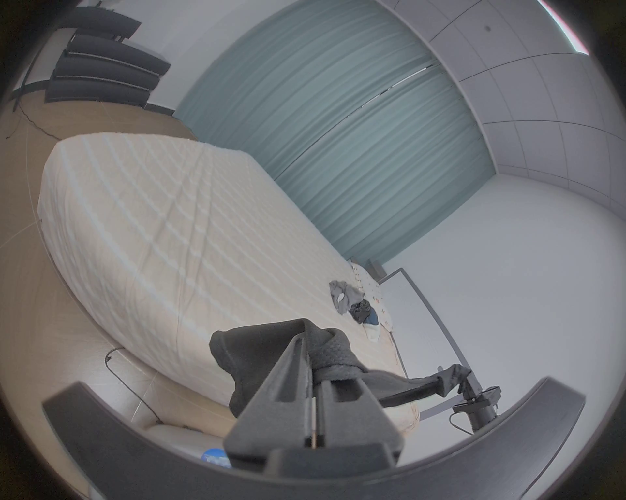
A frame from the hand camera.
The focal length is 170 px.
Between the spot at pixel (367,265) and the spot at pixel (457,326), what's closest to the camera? the spot at pixel (457,326)
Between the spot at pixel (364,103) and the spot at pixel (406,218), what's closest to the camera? the spot at pixel (364,103)
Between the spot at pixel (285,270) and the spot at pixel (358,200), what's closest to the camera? the spot at pixel (285,270)
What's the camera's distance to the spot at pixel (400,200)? ~1.78 metres
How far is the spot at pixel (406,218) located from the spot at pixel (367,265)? ~0.78 metres
